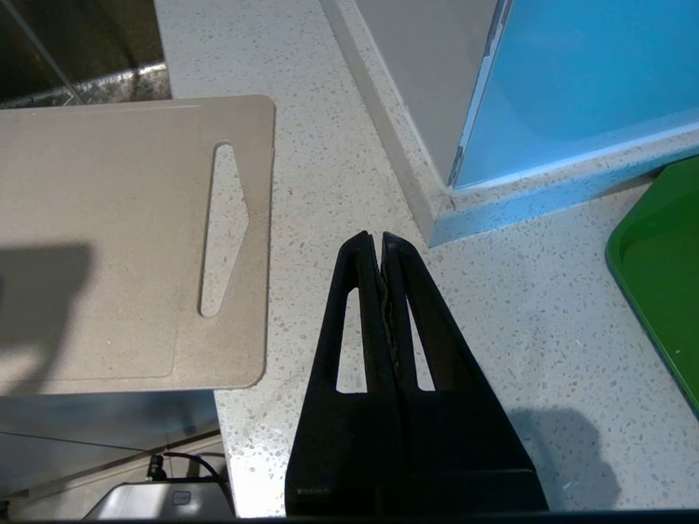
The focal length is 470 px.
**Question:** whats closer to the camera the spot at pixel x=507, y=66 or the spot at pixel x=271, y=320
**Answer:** spot at pixel x=507, y=66

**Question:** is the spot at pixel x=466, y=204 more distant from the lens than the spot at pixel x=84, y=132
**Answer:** No

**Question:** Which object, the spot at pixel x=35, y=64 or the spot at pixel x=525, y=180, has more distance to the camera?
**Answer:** spot at pixel x=35, y=64

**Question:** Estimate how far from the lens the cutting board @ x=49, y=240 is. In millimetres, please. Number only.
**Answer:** 370

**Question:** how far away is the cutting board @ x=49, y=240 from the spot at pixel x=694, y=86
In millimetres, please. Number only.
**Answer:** 468

